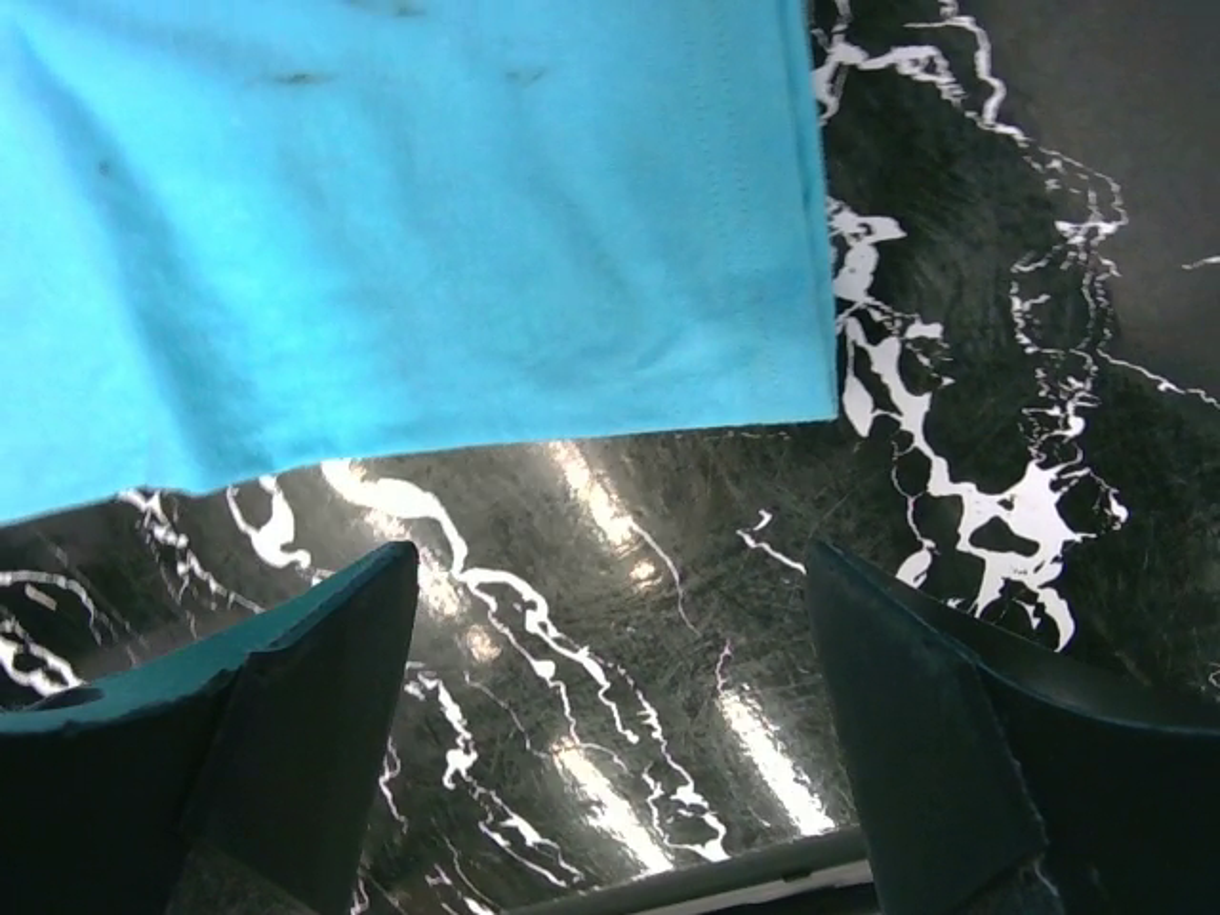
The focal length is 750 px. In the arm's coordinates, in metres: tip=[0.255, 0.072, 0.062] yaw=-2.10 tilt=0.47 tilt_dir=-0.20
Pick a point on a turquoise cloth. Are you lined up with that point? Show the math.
Turquoise cloth: pixel (311, 229)
Spot straight below the gripper: (645, 455)
Offset right in the image ≈ -0.080 m
Offset up in the image ≈ 0.058 m
Image right, in the arm's axes = (cos(yaw), sin(yaw)) = (cos(-2.10), sin(-2.10)) = (-0.505, -0.863)
Image up, in the arm's axes = (-sin(yaw), cos(yaw)) = (0.863, -0.505)
Move = offset right × image right + offset up × image up = -0.080 × (-0.505, -0.863) + 0.058 × (0.863, -0.505) = (0.090, 0.040) m
New position = tip + move = (0.255, 0.072) + (0.090, 0.040) = (0.345, 0.112) m
Distance to move = √(0.090² + 0.040²) = 0.098 m
Lined up (within 0.02 m)? 0.098 ≥ 0.02, so no
